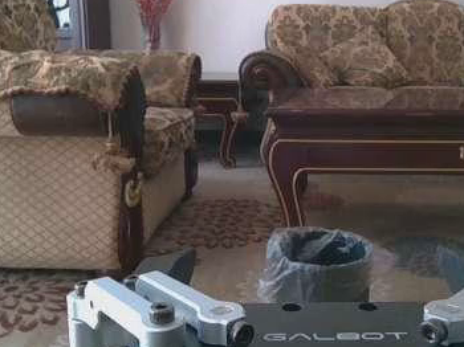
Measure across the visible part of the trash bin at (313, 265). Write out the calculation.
Real span ≈ 21.9 cm
Edges: (265, 265), (370, 265)
Apparent span = 370 - 265 = 105 px
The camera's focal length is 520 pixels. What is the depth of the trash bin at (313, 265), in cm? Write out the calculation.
Depth = focal length × real span / apparent span = 520 × 21.9 / 105 = 108.5 cm
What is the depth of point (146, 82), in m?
2.14
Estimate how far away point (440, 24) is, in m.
3.28
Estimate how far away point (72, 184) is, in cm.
146.9
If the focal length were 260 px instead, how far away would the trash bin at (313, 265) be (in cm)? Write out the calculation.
Depth = focal length × real span / apparent span = 260 × 21.9 / 105 = 54.2 cm
